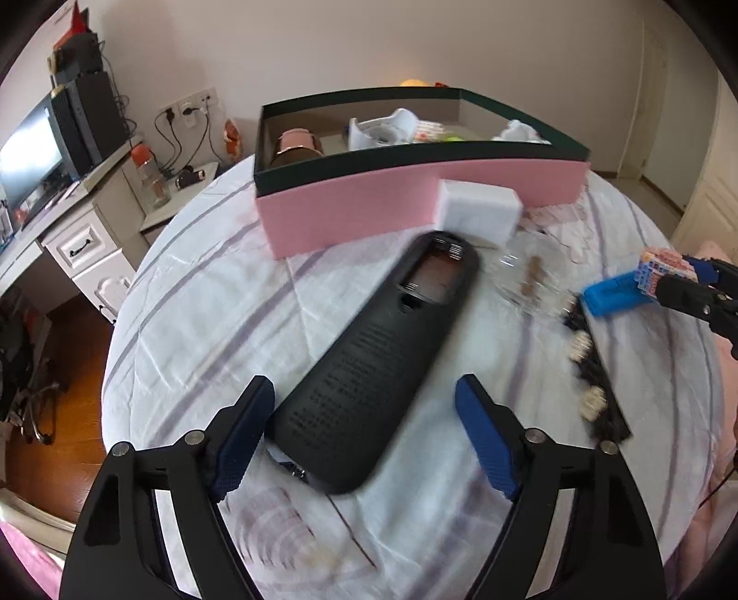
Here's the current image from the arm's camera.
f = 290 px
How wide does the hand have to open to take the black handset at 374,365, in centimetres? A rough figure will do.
4 centimetres
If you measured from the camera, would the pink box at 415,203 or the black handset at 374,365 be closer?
the black handset
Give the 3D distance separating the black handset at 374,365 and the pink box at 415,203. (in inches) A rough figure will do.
4 inches
